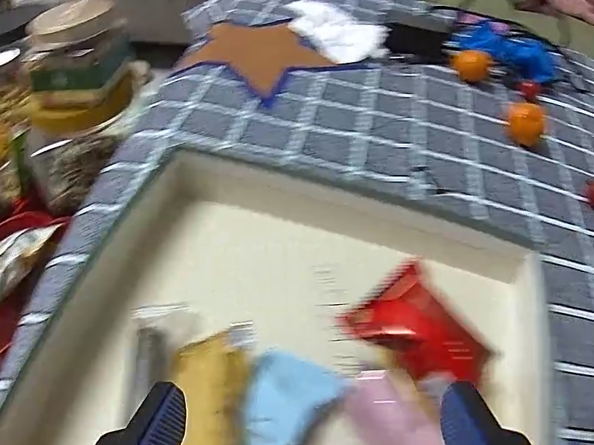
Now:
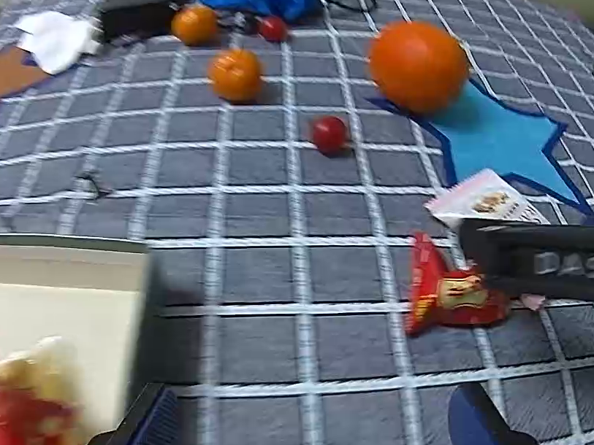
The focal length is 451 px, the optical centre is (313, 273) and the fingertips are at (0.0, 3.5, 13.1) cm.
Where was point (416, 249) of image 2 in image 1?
out of view
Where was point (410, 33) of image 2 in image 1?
out of view
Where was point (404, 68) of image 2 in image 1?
out of view
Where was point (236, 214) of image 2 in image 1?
[548, 237]
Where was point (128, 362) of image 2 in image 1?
[541, 339]
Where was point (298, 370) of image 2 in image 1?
out of view
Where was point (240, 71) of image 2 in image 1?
[534, 123]
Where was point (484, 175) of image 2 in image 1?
out of view
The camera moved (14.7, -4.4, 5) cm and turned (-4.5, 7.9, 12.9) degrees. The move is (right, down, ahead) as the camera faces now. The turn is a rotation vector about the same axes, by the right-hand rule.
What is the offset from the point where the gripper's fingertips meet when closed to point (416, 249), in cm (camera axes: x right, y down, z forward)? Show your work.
In image 1: out of view, so can't triangulate
Depth ≈ 20.4 cm
Right of the camera = (x - centre x) × depth / focal length = (416 - 313) × 20.4 / 451 = 4.7 cm
Down from the camera = (y - centre y) × depth / focal length = (249 - 273) × 20.4 / 451 = -1.1 cm
Offset = (right, down, depth) - fingertips = (4.7, -1.1, 20.4) - (0.0, 3.5, 13.1) = (4.7, -4.6, 7.3) cm
If I closed now, would that point be between the fingertips? no
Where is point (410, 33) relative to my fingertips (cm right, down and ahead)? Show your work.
In image 1: out of view, so can't triangulate
Depth ≈ 26.0 cm
Right of the camera ≈ 6.3 cm
Down from the camera ≈ -15.8 cm
Offset = (right, down, depth) - fingertips = (6.3, -15.8, 26.0) - (0.0, 3.5, 13.1) = (6.3, -19.3, 12.9) cm
If I closed now, would that point be between the fingertips? no
